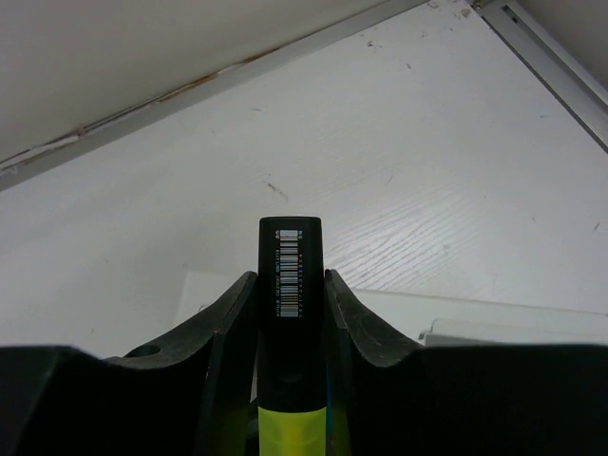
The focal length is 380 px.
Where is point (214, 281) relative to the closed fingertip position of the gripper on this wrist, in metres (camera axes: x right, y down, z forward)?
(-0.067, 0.021, 0.147)

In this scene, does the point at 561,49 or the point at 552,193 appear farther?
the point at 561,49

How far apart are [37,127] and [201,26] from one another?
0.602 ft

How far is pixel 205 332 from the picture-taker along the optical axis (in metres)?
0.087

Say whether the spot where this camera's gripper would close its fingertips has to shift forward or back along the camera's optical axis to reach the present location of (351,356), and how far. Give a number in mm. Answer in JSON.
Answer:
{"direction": "back", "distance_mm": 81}

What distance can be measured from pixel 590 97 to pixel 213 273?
37.6cm

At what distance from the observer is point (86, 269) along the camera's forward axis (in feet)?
1.011

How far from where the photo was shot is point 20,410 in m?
0.031

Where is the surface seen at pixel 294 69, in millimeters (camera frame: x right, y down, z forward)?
(-11, -156, 363)

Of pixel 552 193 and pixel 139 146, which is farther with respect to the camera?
pixel 139 146

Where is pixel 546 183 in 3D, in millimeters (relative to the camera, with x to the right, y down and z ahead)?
(197, -38, 304)

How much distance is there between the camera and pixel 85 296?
0.300 metres

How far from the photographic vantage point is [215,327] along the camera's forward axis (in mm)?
90

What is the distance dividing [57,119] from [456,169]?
36.9 cm

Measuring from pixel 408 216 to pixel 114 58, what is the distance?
0.951 ft

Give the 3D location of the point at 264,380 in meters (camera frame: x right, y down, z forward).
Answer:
(-0.015, 0.054, 0.134)

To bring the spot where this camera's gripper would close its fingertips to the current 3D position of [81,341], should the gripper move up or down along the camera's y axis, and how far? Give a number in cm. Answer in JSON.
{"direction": "down", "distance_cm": 6.6}

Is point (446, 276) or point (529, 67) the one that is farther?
point (529, 67)

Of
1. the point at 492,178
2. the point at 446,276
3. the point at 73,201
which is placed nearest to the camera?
the point at 446,276

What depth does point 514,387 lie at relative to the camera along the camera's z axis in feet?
0.103

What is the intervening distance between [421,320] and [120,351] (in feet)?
0.745

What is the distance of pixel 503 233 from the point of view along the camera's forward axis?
0.959 feet

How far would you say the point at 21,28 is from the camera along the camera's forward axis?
280mm

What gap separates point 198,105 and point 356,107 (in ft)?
0.495

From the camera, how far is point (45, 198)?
13.24 inches

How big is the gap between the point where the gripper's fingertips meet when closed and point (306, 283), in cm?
1.4

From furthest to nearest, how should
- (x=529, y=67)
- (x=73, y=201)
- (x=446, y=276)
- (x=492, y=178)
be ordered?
(x=529, y=67)
(x=73, y=201)
(x=492, y=178)
(x=446, y=276)
